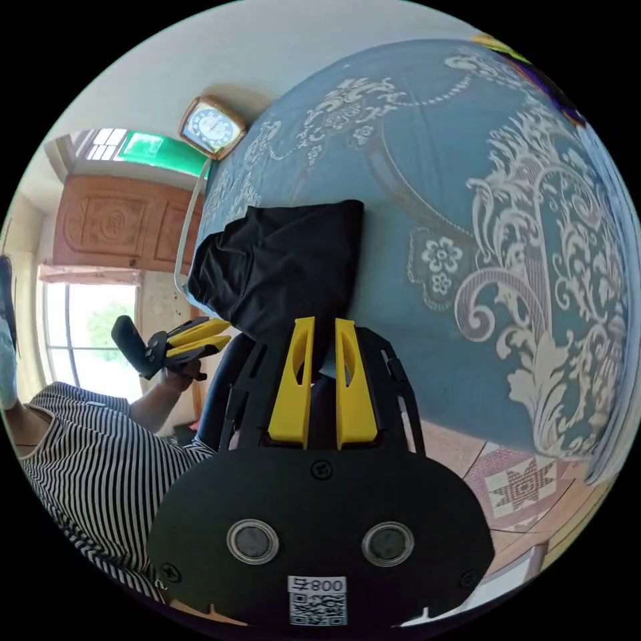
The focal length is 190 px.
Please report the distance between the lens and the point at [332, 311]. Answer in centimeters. 20.0
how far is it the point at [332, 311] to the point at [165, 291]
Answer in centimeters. 276.7
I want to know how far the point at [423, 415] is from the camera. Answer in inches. 5.7
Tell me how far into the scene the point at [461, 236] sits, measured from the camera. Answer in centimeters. 12.7
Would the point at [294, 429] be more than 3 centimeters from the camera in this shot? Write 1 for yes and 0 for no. 1
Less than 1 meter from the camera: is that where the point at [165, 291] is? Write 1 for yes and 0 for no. 0
